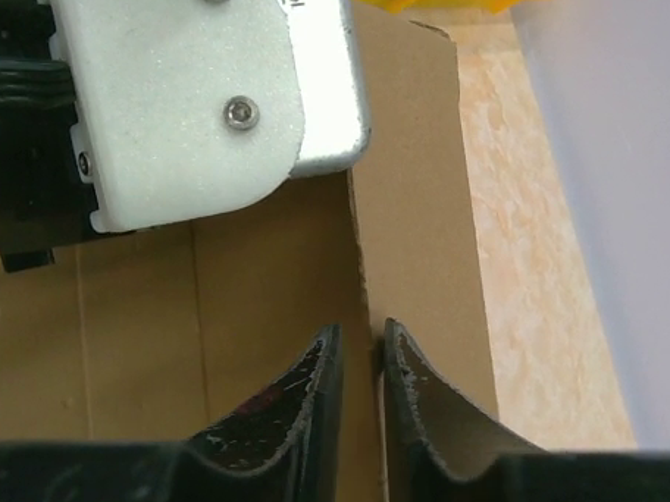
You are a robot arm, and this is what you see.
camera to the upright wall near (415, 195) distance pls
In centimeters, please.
18.4 centimeters.
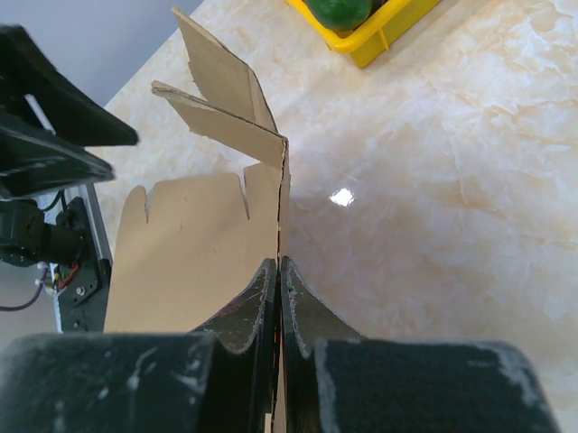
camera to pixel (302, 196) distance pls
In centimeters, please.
42.6 centimeters.
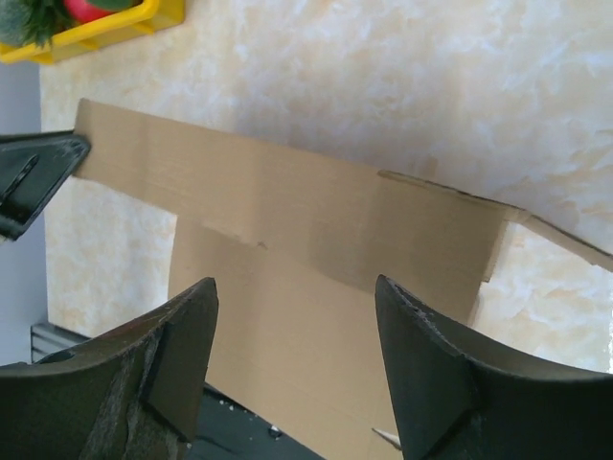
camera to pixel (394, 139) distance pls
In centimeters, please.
35.4 centimeters.
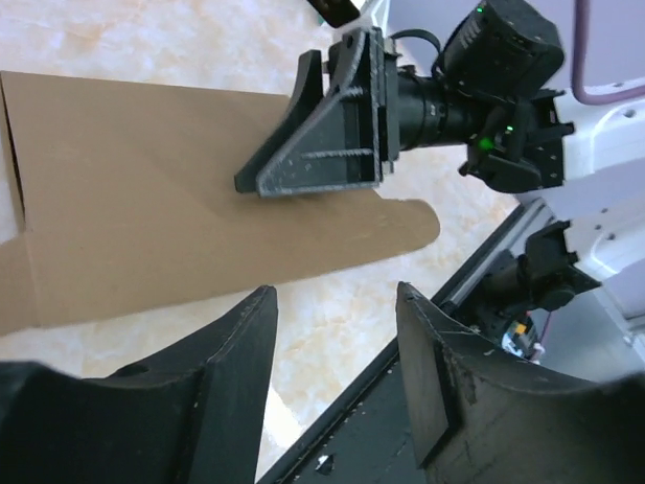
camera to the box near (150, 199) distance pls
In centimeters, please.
26.5 centimeters.
